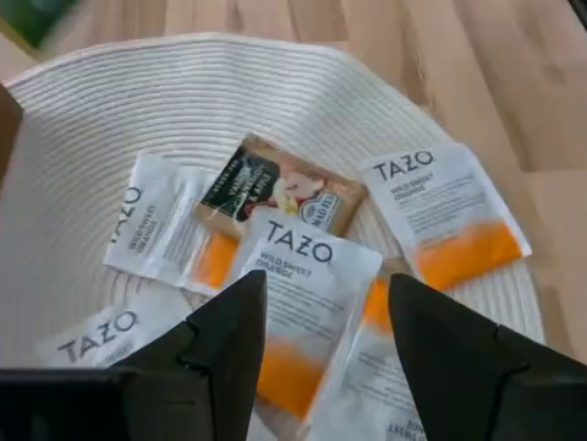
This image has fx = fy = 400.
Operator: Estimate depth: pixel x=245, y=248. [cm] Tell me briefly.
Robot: Measured from the camera, pixel x=245, y=248 is 19.2cm away.
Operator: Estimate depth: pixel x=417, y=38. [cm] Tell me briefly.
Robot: Measured from the camera, pixel x=417, y=38 is 28.6cm away.
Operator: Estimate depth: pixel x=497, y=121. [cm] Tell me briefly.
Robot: Measured from the camera, pixel x=497, y=121 is 25.3cm away.
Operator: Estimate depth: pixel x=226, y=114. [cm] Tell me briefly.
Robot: Measured from the camera, pixel x=226, y=114 is 24.7cm away.
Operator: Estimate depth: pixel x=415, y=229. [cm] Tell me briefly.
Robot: Measured from the camera, pixel x=415, y=229 is 20.6cm away.
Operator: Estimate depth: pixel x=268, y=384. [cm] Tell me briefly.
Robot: Measured from the camera, pixel x=268, y=384 is 16.5cm away.
